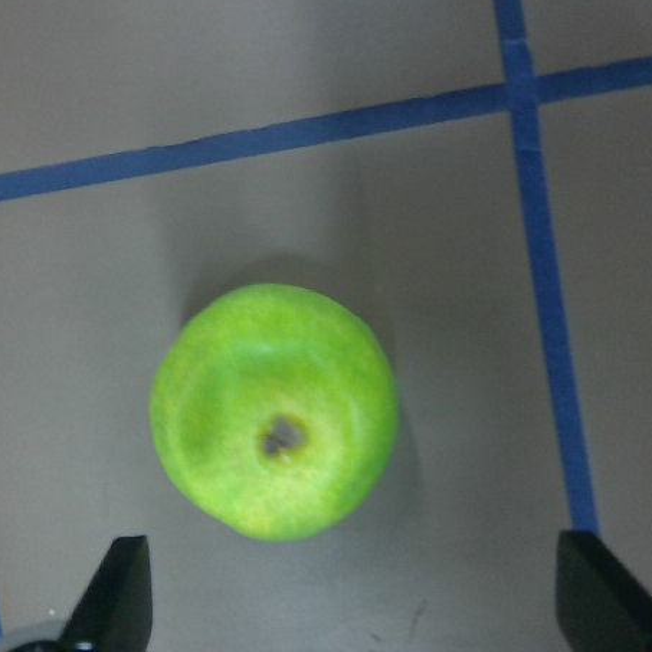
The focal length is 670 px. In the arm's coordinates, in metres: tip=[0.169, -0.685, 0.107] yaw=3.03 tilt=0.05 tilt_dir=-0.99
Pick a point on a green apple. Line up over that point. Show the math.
Green apple: pixel (275, 406)
Going straight down, the gripper lands at: (345, 499)
Gap right in the picture ≈ -0.019 m
Gap up in the picture ≈ 0.028 m
Picture right, in the arm's axes = (cos(yaw), sin(yaw)) = (cos(3.03), sin(3.03)) = (-0.994, 0.111)
Picture up, in the arm's axes = (-sin(yaw), cos(yaw)) = (-0.111, -0.994)
Move = gap right × picture right + gap up × picture up = -0.019 × (-0.994, 0.111) + 0.028 × (-0.111, -0.994) = (0.016, -0.030) m
Goal = tip + move = (0.169, -0.685) + (0.016, -0.030) = (0.185, -0.715) m
Distance to move = √(0.016² + (-0.030)²) = 0.034 m
Lined up before moving (within 0.02 m)? 0.034 ≥ 0.02, so no
